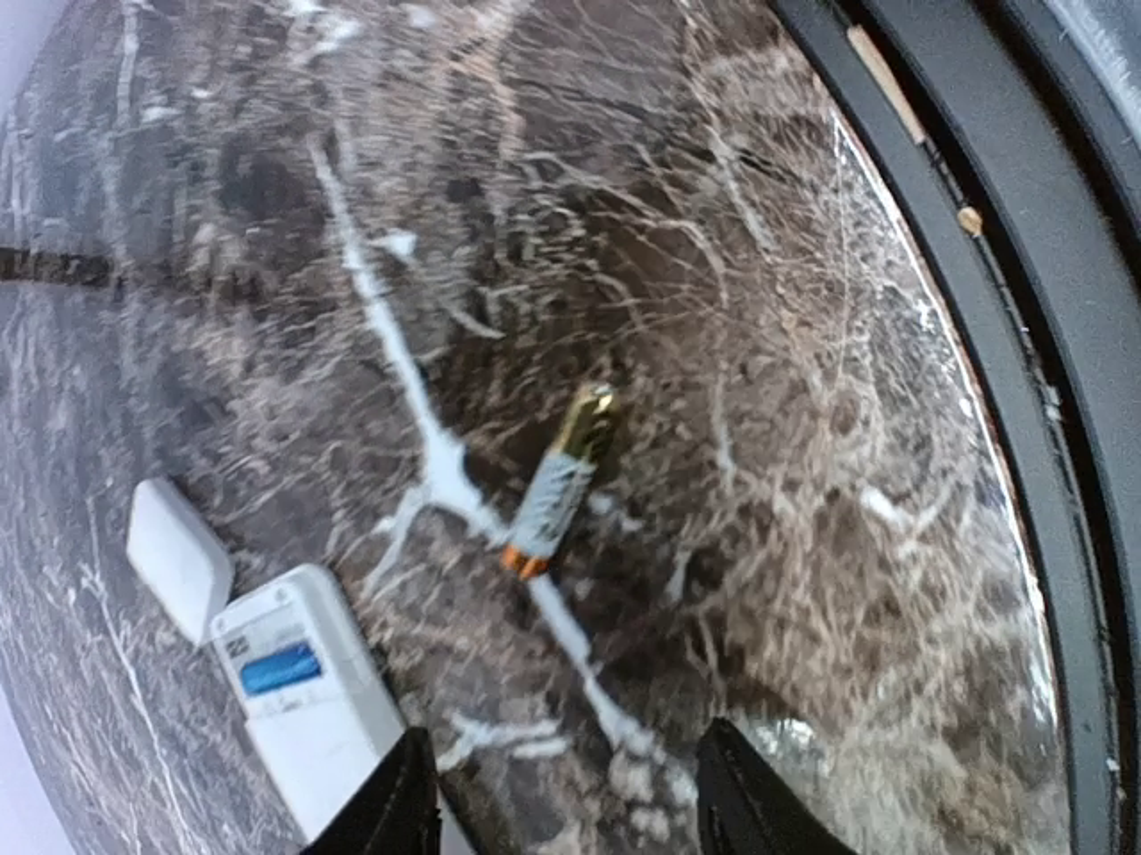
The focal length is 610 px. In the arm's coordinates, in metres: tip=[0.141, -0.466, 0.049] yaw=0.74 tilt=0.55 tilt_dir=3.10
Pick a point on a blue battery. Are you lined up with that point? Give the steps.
Blue battery: at (291, 667)
Where the gripper would land: (633, 672)
Offset right in the picture: about -0.092 m
Offset up in the picture: about -0.012 m
Picture right, in the arm's axes = (cos(yaw), sin(yaw)) = (cos(0.74), sin(0.74)) = (0.738, 0.674)
Picture up, in the arm's axes = (-sin(yaw), cos(yaw)) = (-0.674, 0.738)
Move = offset right * picture right + offset up * picture up = -0.092 * (0.738, 0.674) + (-0.012) * (-0.674, 0.738) = (-0.060, -0.071) m
Goal = tip + move = (0.141, -0.466) + (-0.060, -0.071) = (0.081, -0.537) m
Length of the move = sqrt((-0.060)^2 + (-0.071)^2) = 0.093 m
Lined up (within 0.02 m)? 0.093 >= 0.02, so no
